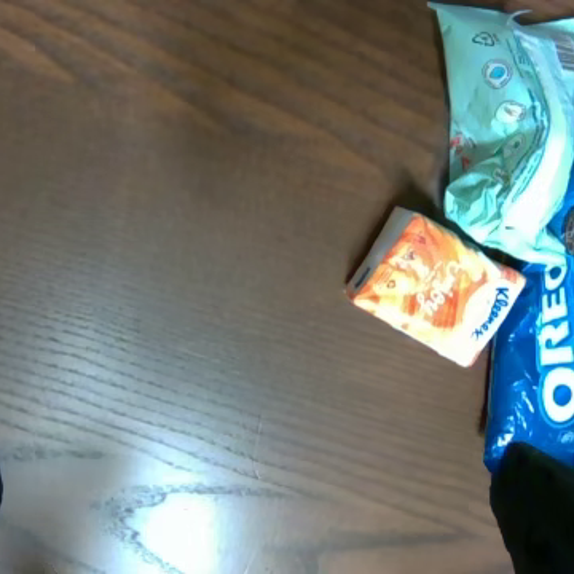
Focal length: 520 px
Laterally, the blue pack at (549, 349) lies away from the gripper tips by 0.16 metres to the right.
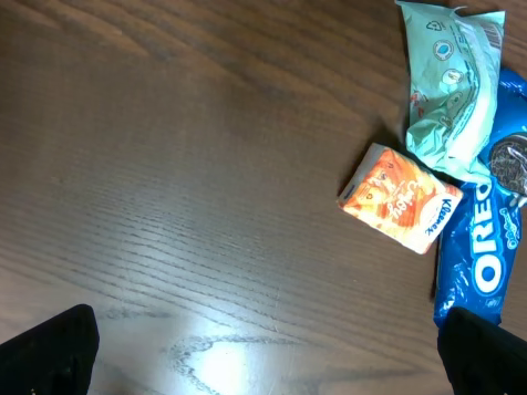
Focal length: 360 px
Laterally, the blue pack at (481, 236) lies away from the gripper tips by 0.16 metres to the right.
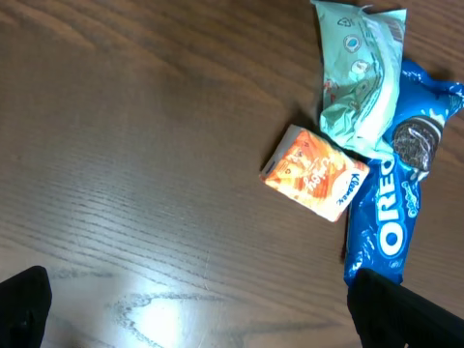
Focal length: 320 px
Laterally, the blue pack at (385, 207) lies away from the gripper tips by 0.16 metres to the right.
